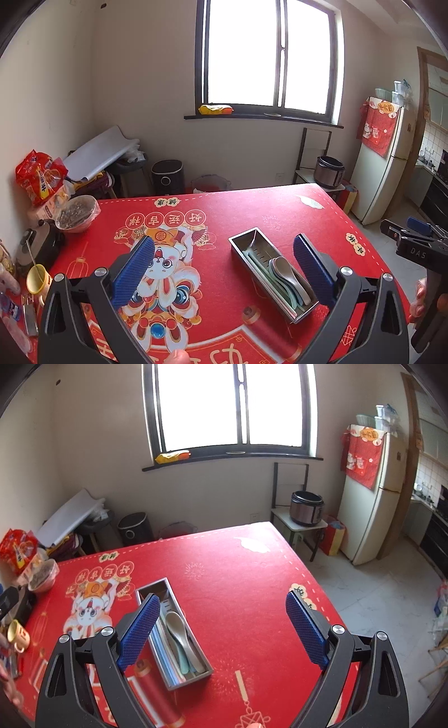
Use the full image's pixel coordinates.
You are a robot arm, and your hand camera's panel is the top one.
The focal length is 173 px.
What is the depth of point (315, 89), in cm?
133.6
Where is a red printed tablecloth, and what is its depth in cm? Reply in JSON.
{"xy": [218, 221], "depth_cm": 56.3}
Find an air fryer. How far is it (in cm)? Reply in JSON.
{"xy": [167, 176], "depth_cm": 112.9}
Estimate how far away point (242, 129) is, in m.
1.298
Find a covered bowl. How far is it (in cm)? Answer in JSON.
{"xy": [77, 214], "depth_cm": 44.5}
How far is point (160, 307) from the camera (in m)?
0.306
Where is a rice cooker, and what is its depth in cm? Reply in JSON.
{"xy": [328, 171], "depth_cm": 121.2}
